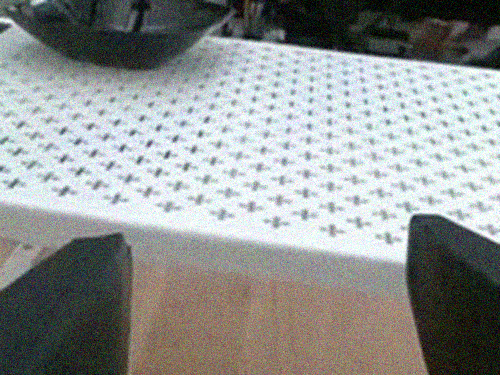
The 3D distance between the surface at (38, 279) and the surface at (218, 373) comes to 30.8 cm.
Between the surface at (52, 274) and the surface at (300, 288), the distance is 37.8 cm.
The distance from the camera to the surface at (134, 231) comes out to 22.2 cm.
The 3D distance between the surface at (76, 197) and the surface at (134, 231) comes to 2.3 cm.
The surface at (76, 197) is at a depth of 23.1 cm.
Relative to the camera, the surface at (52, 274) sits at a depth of 8.7 cm.
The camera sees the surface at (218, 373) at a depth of 38.3 cm.
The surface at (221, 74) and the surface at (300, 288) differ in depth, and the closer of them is the surface at (221, 74).
